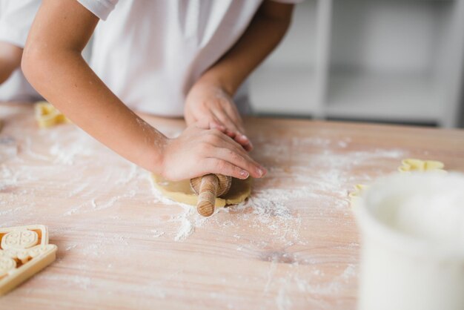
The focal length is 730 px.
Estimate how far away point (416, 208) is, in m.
0.717
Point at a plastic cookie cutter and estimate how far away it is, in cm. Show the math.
Position in the image: (420, 165)
Opposite edges: (398, 167), (444, 165)
Span in pixels = sqrt((444 - 398)^2 + (167 - 165)^2) = 46 px
True span ≈ 7.1 cm
Depth = focal length * true span / span in pixels = 730 * 7.1 / 46 = 112.7 cm
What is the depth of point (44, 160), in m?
1.169
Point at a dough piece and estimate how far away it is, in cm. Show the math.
Position in the image: (192, 198)
Opposite edges: (153, 185), (249, 194)
Span in pixels = sqrt((249 - 153)^2 + (194 - 185)^2) = 96 px
True span ≈ 13.8 cm
Depth = focal length * true span / span in pixels = 730 * 13.8 / 96 = 104.9 cm
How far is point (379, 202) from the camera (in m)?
0.722
